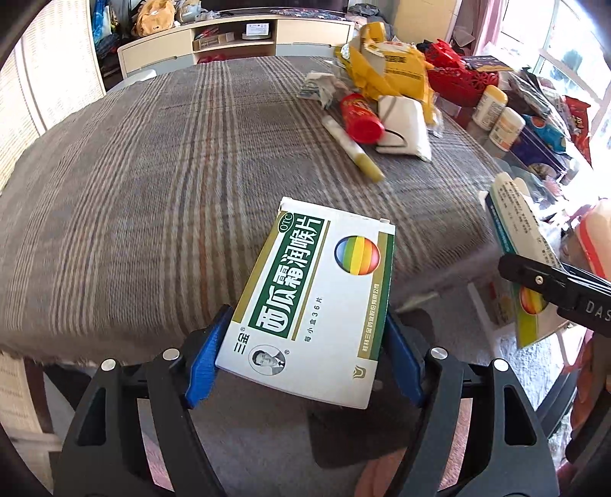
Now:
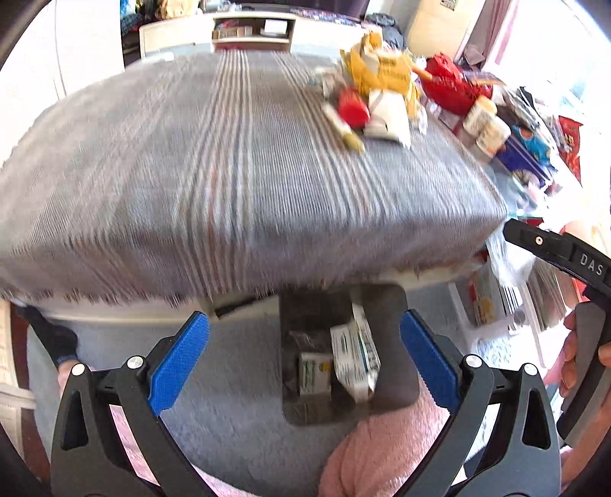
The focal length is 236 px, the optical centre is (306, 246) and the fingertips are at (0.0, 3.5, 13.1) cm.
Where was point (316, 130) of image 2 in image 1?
[320, 155]
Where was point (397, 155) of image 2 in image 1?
[420, 176]
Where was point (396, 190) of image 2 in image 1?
[425, 225]
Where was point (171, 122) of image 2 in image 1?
[145, 165]
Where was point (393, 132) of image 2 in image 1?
[413, 147]
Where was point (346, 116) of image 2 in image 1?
[355, 133]
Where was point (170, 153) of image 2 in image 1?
[146, 212]
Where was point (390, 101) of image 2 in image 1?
[405, 109]
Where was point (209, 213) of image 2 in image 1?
[202, 301]
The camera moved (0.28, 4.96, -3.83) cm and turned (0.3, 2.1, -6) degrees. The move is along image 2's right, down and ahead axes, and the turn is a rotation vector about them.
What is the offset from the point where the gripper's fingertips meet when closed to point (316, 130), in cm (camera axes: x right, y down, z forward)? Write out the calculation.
Match in image 1: (320, 155)
Lens distortion: too large to triangulate
Estimated depth: about 23.8 cm
Right of the camera: about 1.1 cm
Down from the camera: about -12.7 cm
From the fingertips = (right, down, depth) - fingertips = (1.1, -12.7, 23.8) - (0.0, 3.5, 13.1) = (1.1, -16.2, 10.7) cm
Between the fingers? no
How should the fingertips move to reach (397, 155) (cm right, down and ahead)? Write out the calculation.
Match in image 1: (420, 176)
Lens distortion: too large to triangulate
Estimated depth: about 24.6 cm
Right of the camera: about 10.7 cm
Down from the camera: about -10.6 cm
From the fingertips = (right, down, depth) - fingertips = (10.7, -10.6, 24.6) - (0.0, 3.5, 13.1) = (10.7, -14.1, 11.5) cm
Between the fingers? no
